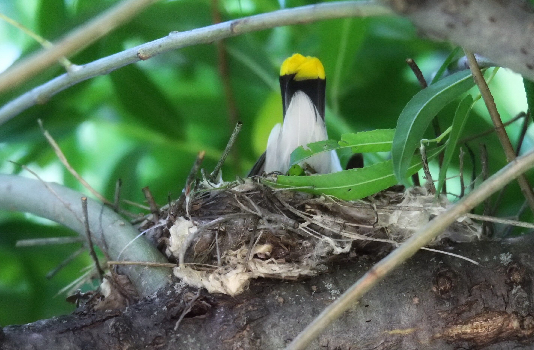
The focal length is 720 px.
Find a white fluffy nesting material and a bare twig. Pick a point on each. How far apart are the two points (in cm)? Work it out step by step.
White fluffy nesting material: at (238, 272), depth ≈ 30.5 cm
Bare twig: at (433, 120), depth ≈ 36.7 cm
Gap in the image plane ≈ 11.9 cm
Depth gap = 36.7 - 30.5 = 6.2 cm
Total distance = √(gap in the image plane² + depth gap²) = √(11.9² + 6.2²) = 13.4 cm
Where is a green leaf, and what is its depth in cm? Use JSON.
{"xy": [352, 180], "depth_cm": 31.8}
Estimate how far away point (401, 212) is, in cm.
32.8
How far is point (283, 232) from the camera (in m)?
0.32
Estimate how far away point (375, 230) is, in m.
0.33
